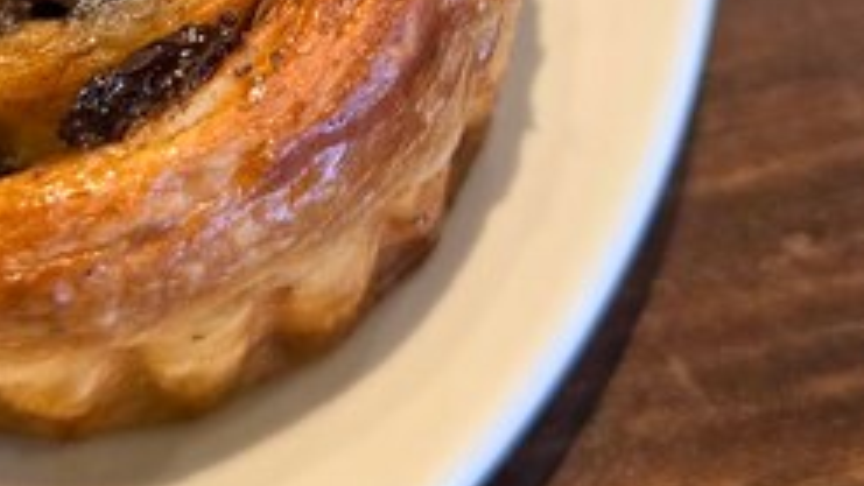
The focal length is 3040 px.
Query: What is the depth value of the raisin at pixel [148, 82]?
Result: 25 cm
